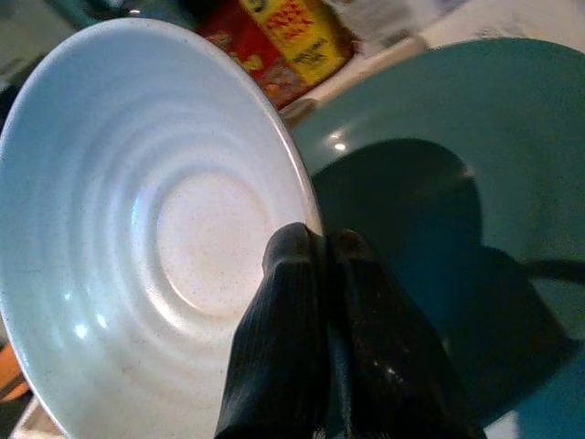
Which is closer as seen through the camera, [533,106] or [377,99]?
[533,106]

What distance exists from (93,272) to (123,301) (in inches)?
0.83

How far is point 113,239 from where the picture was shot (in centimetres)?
17.8

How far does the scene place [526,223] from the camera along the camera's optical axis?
5.15 inches

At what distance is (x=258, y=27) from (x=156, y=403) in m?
0.324

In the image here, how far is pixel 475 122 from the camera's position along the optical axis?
171 millimetres

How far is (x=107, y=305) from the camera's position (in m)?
0.177

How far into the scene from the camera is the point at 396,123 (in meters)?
0.213

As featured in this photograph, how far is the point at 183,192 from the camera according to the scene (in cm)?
16.2

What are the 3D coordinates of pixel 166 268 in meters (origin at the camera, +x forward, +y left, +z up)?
(0.171, 0.058, -0.025)

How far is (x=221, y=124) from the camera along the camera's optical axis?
0.136 metres

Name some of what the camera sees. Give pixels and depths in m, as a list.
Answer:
- teal plate (439, 165): 0.176 m

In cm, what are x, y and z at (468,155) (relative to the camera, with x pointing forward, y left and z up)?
(16.5, -7.8, 2.6)

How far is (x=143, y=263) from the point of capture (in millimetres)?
175

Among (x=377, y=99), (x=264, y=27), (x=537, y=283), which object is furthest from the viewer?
(x=264, y=27)

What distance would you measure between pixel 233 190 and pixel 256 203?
13mm

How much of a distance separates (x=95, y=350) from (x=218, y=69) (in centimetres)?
14.4
